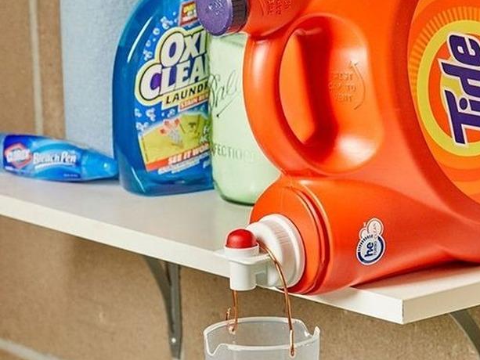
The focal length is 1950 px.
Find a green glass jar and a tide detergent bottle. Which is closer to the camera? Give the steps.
Green glass jar: at (233, 127), depth ~ 165.4 cm
Tide detergent bottle: at (419, 95), depth ~ 143.7 cm
Comparison: 143.7 < 165.4
Closer to the camera: tide detergent bottle
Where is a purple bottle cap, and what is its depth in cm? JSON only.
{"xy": [221, 4], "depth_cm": 139.4}
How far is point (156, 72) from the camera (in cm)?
169.9
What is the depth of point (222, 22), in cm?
139.7
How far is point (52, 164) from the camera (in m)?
1.782
